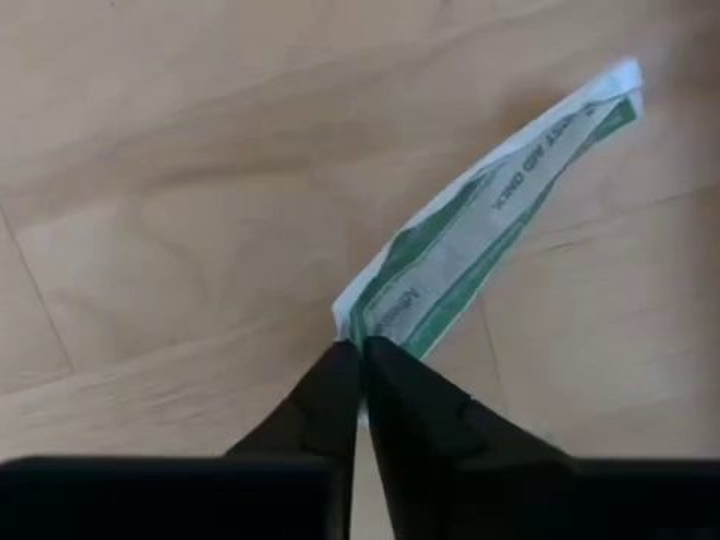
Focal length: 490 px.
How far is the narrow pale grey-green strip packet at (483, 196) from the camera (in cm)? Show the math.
True size ≈ 1.9 cm
Edges: (460, 175), (521, 231)
Size in pixels = √((521 - 460)² + (231 - 175)²) = 83 px
Distance = focal length × true size / size in pixels = 490 × 1.9 / 83 = 11.2 cm
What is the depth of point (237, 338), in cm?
10.9
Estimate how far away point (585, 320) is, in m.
0.111
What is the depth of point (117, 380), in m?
0.110
